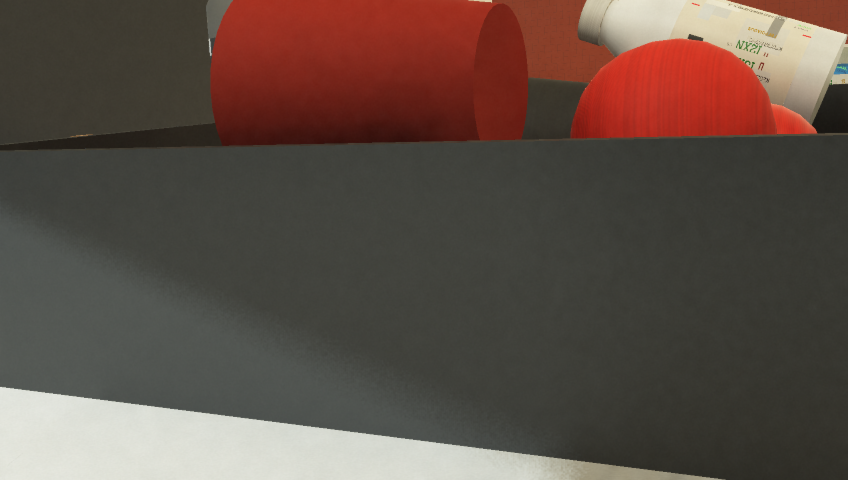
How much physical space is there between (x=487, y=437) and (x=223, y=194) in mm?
94

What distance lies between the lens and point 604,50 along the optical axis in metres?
1.451

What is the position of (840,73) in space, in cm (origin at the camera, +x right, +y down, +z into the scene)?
(28.4, -11.4, 62.2)

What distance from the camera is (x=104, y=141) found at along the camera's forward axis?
360mm

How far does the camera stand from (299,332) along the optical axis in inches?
9.44

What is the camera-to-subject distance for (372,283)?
22.8 centimetres

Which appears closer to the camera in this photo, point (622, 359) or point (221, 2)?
point (622, 359)

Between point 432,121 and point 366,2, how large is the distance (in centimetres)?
5.1

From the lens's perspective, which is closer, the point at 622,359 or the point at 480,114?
the point at 622,359

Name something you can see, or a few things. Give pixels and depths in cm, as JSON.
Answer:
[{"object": "cup", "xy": [368, 72], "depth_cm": 30.2}]

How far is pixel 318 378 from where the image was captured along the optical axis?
240mm

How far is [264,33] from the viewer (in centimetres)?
31.6

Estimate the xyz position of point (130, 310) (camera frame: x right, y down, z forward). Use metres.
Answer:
(-0.085, 0.020, 0.263)

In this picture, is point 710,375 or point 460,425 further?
point 460,425

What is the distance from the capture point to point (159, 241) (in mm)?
254

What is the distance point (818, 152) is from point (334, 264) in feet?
0.379

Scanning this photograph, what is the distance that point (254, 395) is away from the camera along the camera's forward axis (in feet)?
0.819

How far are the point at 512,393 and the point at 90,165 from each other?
136 millimetres
